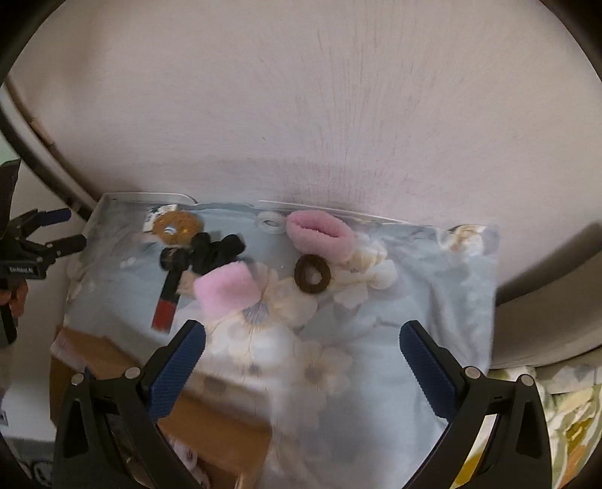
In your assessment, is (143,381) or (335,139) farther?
(335,139)

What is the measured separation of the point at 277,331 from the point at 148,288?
0.195 m

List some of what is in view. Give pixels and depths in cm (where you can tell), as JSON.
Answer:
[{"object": "brown hair ring", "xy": [313, 274]}, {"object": "pale blue floral cloth", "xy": [414, 300], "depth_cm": 23.0}, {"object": "red-ended lipstick tube", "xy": [167, 296], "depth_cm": 26.5}, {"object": "black scrunchie", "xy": [216, 250], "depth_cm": 25.7}, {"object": "brown cardboard box", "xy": [113, 360]}, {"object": "orange plush toy", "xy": [178, 226], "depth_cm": 28.5}]

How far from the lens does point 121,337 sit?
0.250 m

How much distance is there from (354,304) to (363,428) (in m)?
0.138

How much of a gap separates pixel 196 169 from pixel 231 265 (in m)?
0.131

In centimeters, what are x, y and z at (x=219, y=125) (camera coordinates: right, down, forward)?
(-7.3, -12.3, 18.7)

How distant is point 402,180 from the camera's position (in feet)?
0.602

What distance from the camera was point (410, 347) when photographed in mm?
90

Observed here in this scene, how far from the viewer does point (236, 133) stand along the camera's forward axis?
0.194 metres

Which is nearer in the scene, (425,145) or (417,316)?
(425,145)

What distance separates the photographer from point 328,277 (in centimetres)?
25.6

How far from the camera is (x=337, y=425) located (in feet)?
0.615

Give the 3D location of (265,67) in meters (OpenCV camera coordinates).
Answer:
(-0.023, -0.137, 0.127)

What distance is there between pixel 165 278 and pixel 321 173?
0.785 feet

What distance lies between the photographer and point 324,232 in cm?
25.4

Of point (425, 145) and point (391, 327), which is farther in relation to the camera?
point (391, 327)

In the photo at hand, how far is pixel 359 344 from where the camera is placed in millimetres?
222
